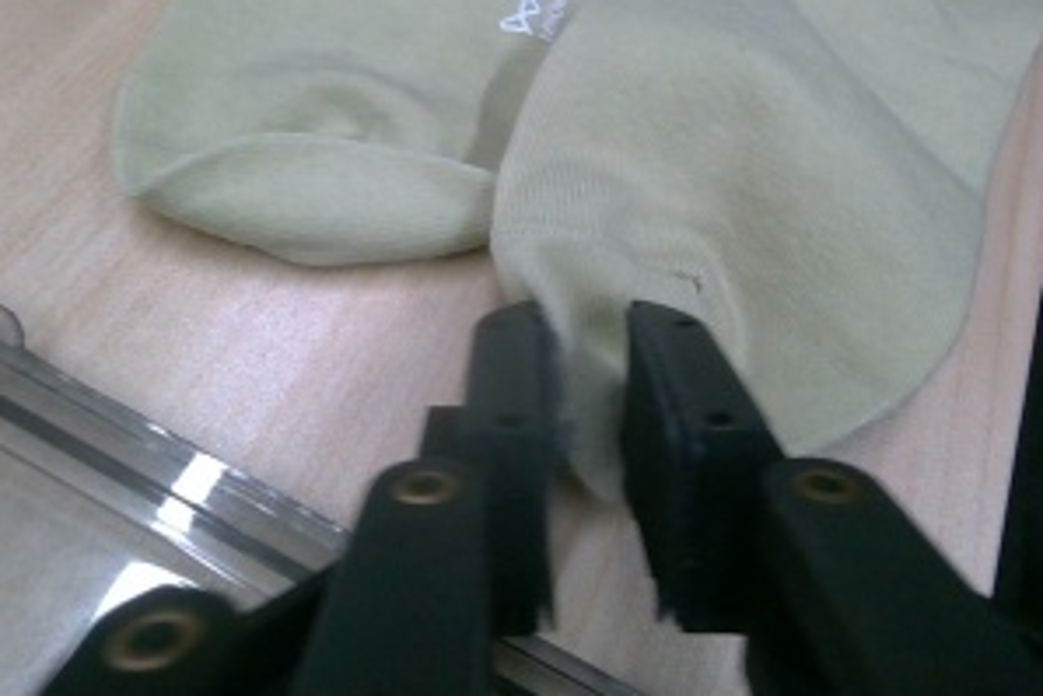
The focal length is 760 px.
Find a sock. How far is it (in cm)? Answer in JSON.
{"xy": [764, 113], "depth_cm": 10.6}
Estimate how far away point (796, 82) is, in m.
0.108
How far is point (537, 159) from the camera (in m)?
0.103
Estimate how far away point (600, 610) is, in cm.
10.2
